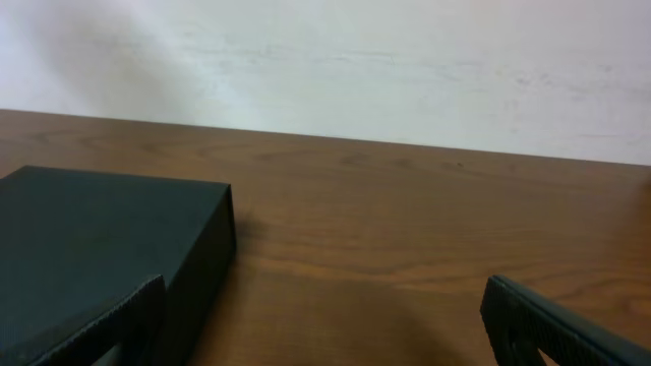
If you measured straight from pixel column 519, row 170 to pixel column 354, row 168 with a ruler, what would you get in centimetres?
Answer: roughly 28.0cm
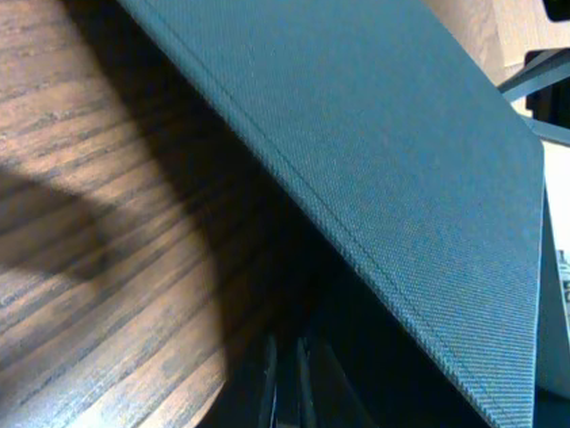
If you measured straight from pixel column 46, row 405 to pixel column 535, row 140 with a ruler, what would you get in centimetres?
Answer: roughly 22.8cm
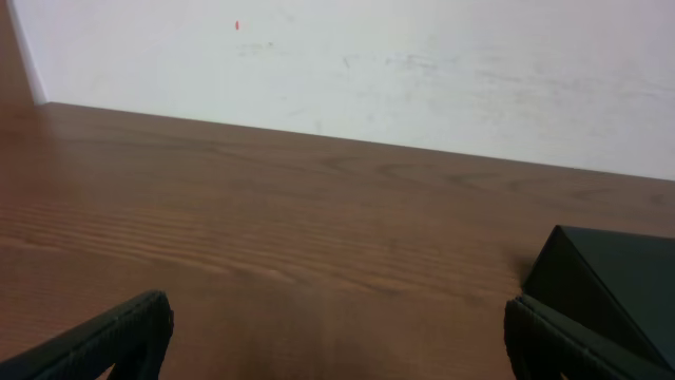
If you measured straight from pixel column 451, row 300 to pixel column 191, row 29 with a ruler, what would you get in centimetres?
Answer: roughly 54.5cm
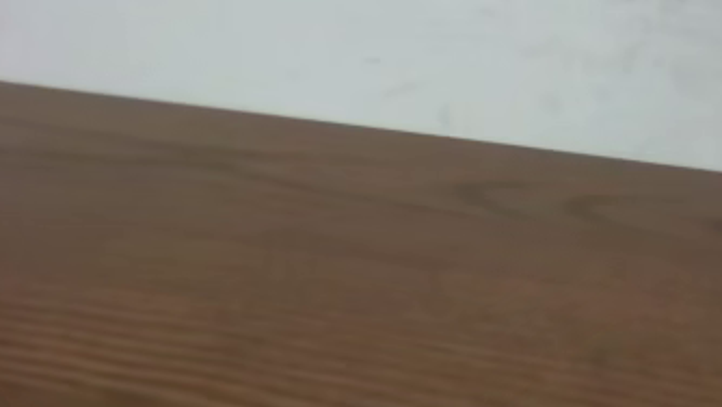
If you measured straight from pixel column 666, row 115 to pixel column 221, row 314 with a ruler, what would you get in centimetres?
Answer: roughly 38.6cm
